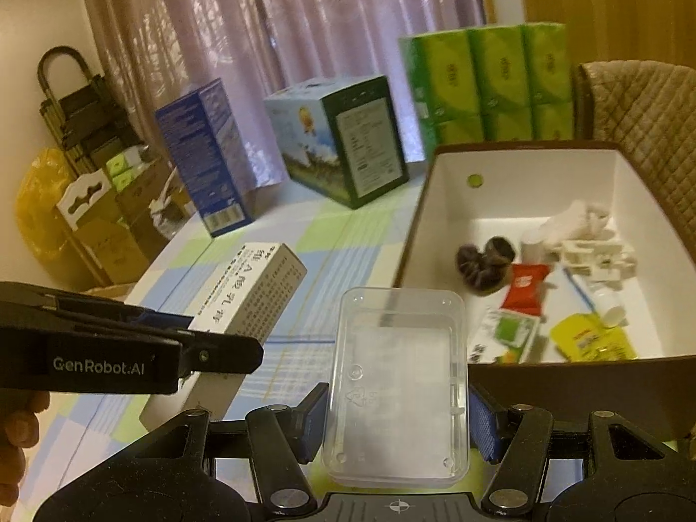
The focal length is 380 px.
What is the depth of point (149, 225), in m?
1.14
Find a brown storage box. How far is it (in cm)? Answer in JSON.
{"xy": [683, 331], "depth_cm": 25.3}
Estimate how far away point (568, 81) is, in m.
0.47
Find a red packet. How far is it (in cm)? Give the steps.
Pixel: (525, 295)
Endpoints: (510, 284), (543, 291)
Apparent size = √((543 - 510)² + (291 - 284)²) = 34 px
True size ≈ 3.5 cm
Depth = focal length · true size / apparent size = 380 · 3.5 / 34 = 39.1 cm
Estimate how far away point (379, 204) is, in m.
0.62
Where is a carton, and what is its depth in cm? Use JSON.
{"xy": [547, 63], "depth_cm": 44.9}
